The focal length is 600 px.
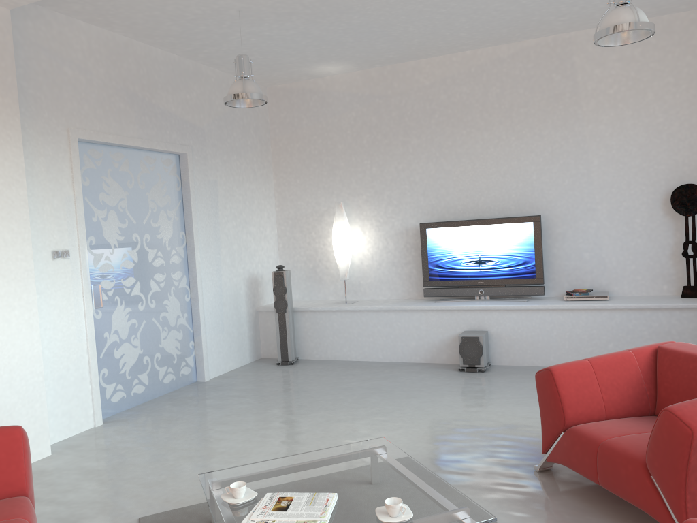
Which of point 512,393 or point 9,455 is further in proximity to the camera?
point 512,393

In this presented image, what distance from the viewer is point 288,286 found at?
715cm

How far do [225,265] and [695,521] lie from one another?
590cm

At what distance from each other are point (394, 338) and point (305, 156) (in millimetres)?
2665

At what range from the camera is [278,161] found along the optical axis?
8031 mm

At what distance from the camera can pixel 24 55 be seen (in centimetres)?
471

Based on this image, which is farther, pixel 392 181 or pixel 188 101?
pixel 392 181

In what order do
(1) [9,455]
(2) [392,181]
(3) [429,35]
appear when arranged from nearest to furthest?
(1) [9,455] → (3) [429,35] → (2) [392,181]

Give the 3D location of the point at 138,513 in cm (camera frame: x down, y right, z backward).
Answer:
(145, -121, -348)

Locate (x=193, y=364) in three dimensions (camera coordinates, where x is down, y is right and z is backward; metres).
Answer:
(1.12, -1.68, -6.57)

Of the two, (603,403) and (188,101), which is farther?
(188,101)

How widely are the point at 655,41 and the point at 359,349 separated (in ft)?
14.9

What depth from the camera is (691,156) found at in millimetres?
6110

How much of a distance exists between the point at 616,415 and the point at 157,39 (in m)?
5.13

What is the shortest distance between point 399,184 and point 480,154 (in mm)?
1033

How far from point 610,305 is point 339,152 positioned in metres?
3.68

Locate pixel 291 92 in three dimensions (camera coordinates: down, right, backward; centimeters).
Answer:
(-220, -74, -788)

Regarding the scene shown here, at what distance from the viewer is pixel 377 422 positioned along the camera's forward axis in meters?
4.81

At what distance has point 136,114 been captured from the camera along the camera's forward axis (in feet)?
19.0

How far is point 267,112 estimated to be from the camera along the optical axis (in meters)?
8.00

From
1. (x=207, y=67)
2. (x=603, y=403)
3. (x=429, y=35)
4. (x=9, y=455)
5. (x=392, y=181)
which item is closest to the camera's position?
(x=9, y=455)

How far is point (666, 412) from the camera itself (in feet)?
8.67

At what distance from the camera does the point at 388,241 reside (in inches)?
295
